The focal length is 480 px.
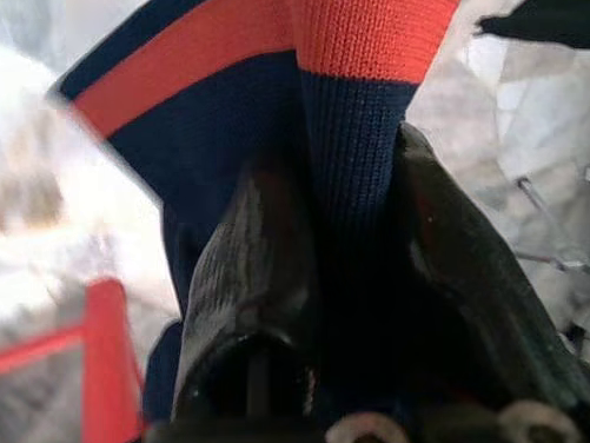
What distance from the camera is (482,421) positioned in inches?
2.54

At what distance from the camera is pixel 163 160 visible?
112 mm

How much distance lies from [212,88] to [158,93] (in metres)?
0.015

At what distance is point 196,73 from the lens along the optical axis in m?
0.094

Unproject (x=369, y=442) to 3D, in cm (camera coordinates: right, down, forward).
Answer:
(1.0, 2.9, 6.3)

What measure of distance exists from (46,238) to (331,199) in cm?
87.2

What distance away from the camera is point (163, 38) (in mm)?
94

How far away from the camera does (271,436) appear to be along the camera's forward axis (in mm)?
61

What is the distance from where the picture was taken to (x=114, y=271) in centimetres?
90.1

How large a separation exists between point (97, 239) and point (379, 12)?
2.933ft

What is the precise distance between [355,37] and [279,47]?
2.4cm

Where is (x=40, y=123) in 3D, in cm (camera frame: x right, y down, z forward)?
(-40.7, -15.8, 74.7)

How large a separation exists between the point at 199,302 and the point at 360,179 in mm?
27

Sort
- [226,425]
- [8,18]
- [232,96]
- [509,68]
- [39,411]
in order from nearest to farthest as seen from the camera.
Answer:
[226,425] < [232,96] < [8,18] < [39,411] < [509,68]

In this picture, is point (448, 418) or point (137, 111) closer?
point (448, 418)

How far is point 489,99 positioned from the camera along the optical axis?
1.107m

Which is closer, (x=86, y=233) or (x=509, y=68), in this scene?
(x=86, y=233)

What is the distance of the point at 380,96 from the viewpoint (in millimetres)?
59

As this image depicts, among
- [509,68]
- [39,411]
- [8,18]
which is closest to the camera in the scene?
[8,18]

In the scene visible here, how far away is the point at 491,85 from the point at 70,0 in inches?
35.17

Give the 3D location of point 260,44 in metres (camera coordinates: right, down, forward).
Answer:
(-0.006, -0.031, 0.081)

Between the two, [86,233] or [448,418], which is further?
[86,233]

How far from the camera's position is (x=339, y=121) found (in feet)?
0.199
